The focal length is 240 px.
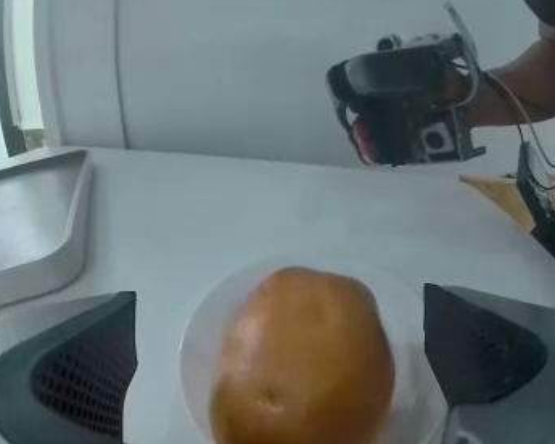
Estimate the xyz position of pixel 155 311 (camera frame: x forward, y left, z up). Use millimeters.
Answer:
(191, 100, -77)

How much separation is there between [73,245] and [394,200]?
1.305 ft

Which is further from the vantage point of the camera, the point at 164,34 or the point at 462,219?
the point at 164,34

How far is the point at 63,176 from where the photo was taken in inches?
13.46

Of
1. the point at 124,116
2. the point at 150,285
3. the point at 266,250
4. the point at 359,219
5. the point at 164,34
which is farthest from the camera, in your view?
the point at 124,116

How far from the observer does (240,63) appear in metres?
0.478

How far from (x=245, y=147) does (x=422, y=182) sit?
0.411 meters

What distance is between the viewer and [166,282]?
21.1cm

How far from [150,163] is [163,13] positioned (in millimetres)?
391

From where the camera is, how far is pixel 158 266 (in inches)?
8.84

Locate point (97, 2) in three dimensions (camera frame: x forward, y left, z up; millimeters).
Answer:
(406, 516, 583)

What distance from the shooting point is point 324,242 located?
265 mm

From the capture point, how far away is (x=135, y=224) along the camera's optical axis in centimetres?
27.1

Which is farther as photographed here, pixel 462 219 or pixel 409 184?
pixel 409 184

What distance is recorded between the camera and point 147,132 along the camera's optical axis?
0.601m

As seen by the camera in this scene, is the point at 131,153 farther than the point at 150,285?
Yes

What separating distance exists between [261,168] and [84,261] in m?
0.304

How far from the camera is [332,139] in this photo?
21.46 inches

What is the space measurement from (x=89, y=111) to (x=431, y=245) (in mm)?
905

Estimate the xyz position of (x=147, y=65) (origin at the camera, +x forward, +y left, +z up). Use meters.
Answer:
(0.499, 0.346, 0.395)

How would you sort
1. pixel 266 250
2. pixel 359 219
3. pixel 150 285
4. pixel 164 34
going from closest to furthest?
pixel 150 285, pixel 266 250, pixel 359 219, pixel 164 34

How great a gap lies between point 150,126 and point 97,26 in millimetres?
345

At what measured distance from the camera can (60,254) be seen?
182 mm
